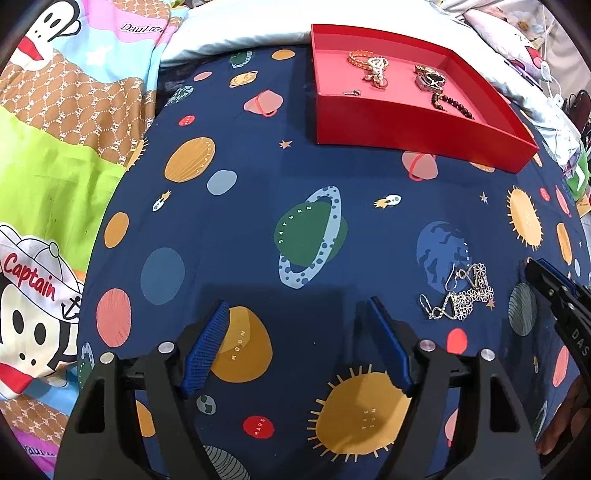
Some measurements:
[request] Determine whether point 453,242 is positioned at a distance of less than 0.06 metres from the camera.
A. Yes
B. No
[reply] B
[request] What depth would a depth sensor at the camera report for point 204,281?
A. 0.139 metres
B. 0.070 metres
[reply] A
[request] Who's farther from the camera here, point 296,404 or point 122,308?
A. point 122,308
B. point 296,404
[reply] A
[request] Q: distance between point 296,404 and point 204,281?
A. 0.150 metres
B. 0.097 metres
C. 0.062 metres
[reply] B
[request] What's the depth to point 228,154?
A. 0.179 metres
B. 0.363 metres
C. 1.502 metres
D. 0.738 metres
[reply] A
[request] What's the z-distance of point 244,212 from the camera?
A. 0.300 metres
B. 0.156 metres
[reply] B
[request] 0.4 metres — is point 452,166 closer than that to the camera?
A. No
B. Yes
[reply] B
